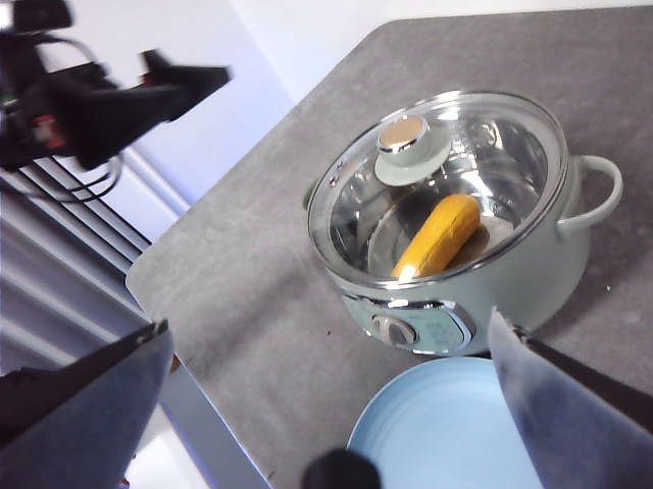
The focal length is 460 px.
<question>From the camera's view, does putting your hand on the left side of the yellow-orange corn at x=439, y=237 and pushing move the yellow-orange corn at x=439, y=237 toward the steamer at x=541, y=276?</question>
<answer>yes</answer>
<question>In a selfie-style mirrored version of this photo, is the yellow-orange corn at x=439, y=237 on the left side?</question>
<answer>yes</answer>
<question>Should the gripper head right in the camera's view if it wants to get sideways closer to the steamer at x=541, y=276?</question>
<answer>yes</answer>
